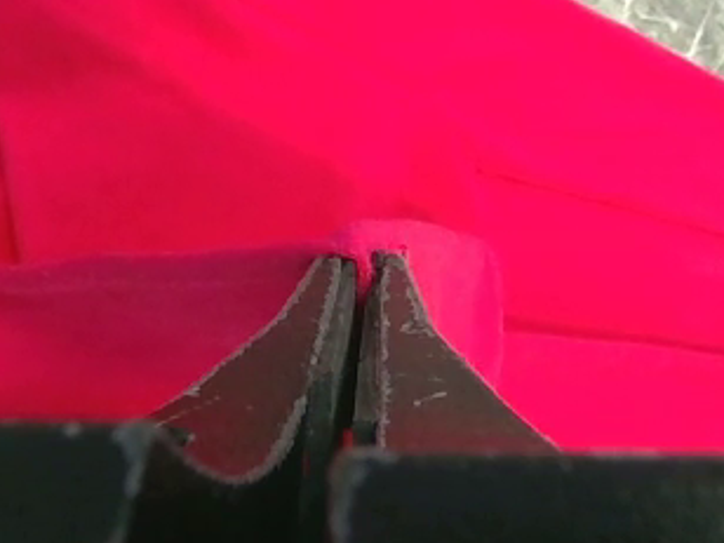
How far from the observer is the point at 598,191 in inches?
16.93

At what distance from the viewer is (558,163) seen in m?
0.412

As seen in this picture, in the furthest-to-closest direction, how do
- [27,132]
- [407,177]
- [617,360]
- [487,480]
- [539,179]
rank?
[617,360] → [539,179] → [407,177] → [27,132] → [487,480]

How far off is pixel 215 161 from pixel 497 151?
134 mm

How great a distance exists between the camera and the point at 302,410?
86mm

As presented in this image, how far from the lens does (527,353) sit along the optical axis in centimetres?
40.7

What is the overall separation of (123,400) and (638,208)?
29.9 cm

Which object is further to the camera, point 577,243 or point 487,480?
point 577,243

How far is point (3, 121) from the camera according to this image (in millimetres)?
266

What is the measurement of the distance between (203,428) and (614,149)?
15.22 inches

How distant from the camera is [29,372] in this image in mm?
242

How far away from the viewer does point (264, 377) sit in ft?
0.311

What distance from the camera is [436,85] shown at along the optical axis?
36.6 cm

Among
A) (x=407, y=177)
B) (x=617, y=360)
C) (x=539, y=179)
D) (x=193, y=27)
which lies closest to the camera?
(x=193, y=27)

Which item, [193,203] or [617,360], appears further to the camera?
[617,360]

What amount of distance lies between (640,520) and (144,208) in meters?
0.275

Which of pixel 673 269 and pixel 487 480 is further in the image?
pixel 673 269

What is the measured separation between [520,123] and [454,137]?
0.042 meters

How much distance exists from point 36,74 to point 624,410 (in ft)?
1.025

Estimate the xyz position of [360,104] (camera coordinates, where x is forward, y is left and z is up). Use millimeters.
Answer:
(343, 0, 63)

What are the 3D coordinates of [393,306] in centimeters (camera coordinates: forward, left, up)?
(11.7, -0.4, -0.4)

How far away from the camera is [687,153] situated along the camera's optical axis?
0.470m

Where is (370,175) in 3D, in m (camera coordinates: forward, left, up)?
(0.345, -0.003, 0.037)
